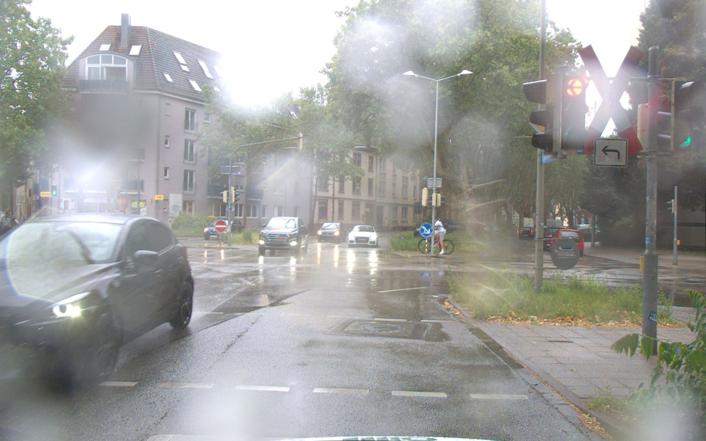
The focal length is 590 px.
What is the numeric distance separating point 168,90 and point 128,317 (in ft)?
169

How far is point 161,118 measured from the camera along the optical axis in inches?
2087

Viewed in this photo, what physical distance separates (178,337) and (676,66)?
6.63 meters

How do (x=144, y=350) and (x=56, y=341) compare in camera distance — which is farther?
(x=144, y=350)

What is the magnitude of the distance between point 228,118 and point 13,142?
20587 mm

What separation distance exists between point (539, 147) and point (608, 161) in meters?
0.80

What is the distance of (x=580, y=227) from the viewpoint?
23.3 ft

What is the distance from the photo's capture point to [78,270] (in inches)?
214

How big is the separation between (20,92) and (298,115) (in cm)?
3176

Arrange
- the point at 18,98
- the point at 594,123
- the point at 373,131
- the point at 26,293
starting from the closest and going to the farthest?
the point at 26,293, the point at 594,123, the point at 18,98, the point at 373,131

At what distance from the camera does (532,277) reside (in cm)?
1187

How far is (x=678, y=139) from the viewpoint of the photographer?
697 centimetres

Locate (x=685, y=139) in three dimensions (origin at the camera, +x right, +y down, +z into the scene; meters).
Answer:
(3.77, -0.85, 6.84)

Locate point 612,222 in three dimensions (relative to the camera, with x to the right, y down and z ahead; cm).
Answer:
(1945, 38, 4551)

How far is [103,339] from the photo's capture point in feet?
18.1

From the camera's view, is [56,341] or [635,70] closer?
[56,341]

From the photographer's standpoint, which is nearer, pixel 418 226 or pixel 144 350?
pixel 144 350

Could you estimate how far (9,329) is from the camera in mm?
5207

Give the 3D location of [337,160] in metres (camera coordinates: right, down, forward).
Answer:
(-2.52, -6.27, 68.53)

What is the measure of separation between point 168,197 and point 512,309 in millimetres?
48702

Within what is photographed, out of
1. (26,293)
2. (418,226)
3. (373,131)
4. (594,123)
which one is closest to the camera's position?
(26,293)

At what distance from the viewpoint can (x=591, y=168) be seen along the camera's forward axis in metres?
7.08

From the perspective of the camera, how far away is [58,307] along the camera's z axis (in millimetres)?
5352
